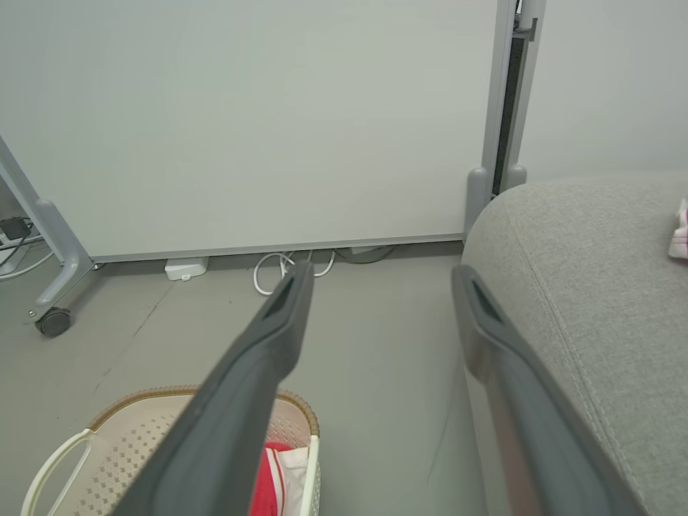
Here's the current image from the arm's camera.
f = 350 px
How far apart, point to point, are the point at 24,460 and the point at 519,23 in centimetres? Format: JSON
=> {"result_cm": 108.2}
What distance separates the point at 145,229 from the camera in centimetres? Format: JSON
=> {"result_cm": 85.4}
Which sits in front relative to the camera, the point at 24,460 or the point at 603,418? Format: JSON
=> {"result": "point at 603,418"}
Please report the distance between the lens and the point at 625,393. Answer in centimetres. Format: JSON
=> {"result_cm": 19.1}
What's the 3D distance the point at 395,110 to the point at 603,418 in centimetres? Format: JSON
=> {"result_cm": 58.5}
